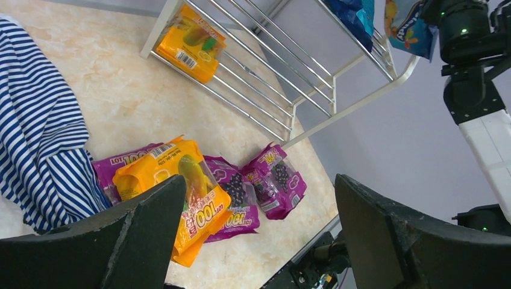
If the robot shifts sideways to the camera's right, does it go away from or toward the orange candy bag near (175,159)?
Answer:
away from
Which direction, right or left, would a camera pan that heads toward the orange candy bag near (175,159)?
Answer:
left
